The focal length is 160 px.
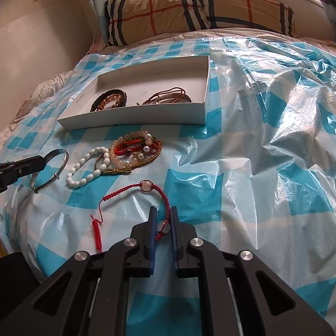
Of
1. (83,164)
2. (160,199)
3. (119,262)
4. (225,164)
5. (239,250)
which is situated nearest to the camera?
(119,262)

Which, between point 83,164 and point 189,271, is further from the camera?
point 83,164

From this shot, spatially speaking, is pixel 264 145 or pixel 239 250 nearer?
pixel 239 250

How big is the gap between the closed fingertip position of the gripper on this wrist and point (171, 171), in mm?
46

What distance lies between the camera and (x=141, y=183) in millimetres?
144

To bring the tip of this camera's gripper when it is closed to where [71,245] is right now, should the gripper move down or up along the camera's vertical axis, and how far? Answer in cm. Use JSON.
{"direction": "down", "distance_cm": 2.6}

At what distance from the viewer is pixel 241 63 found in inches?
9.53

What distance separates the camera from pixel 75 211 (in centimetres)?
13.5

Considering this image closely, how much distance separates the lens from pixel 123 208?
128 mm

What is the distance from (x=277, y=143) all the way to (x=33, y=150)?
460mm

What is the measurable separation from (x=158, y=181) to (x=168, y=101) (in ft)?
0.510

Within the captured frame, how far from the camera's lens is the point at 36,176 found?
18.1 centimetres

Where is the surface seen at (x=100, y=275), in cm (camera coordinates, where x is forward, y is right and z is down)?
(6.1, -3.4, 5.4)

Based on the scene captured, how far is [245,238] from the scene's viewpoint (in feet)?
0.299

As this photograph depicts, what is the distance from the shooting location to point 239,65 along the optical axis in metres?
0.234

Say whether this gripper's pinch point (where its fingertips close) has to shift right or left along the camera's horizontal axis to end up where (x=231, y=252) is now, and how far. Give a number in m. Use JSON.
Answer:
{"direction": "right", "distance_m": 0.044}

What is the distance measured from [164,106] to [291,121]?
159mm

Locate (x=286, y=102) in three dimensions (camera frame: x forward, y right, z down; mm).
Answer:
(157, 159, -89)

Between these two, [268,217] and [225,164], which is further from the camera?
[225,164]

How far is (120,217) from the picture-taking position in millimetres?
121

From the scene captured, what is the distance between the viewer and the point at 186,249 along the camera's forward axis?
0.075 meters

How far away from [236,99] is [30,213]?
0.298 m

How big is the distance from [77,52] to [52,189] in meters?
1.221

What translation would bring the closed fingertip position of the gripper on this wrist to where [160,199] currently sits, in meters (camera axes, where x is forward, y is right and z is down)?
(0.001, -0.004, -0.015)

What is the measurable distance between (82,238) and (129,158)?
106 millimetres

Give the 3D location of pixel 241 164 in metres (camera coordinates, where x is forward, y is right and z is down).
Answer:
(0.144, 0.072, -0.004)

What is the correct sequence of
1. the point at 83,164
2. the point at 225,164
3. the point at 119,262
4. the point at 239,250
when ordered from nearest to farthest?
1. the point at 119,262
2. the point at 239,250
3. the point at 225,164
4. the point at 83,164
